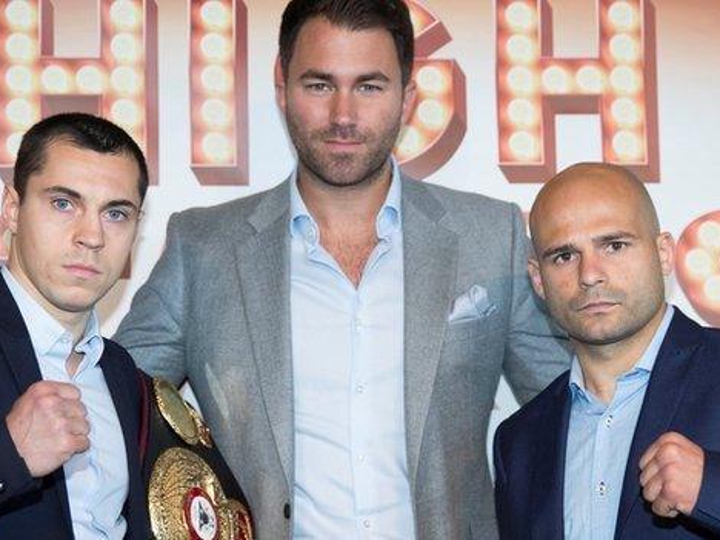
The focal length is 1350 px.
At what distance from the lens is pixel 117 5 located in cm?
408

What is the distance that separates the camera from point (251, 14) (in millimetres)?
4106

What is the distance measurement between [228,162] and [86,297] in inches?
52.2

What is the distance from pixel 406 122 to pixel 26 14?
3.91 feet

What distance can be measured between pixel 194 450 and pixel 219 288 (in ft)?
2.13

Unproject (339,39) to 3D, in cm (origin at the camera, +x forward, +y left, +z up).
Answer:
(351, 5, 60)

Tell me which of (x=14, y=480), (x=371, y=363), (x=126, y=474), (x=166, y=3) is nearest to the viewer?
(x=14, y=480)

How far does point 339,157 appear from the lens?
3476 mm

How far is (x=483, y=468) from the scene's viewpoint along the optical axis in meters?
3.57

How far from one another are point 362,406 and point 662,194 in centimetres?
125

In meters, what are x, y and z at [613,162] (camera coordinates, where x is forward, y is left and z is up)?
(4.07, -0.76, 0.32)

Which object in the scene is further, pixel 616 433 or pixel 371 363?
pixel 371 363

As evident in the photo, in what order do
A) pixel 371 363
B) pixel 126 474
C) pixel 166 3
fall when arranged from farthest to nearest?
1. pixel 166 3
2. pixel 371 363
3. pixel 126 474

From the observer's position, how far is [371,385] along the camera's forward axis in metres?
3.46

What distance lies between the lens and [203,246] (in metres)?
3.68

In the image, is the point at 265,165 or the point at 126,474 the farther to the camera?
the point at 265,165

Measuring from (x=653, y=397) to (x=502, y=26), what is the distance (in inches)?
63.9

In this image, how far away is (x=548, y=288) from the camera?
304cm

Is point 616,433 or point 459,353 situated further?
point 459,353

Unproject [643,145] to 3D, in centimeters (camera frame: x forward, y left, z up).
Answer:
(410, -86, 38)

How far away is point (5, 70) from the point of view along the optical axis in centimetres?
405

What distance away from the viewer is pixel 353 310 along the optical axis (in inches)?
138

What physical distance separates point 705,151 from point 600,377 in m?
1.34
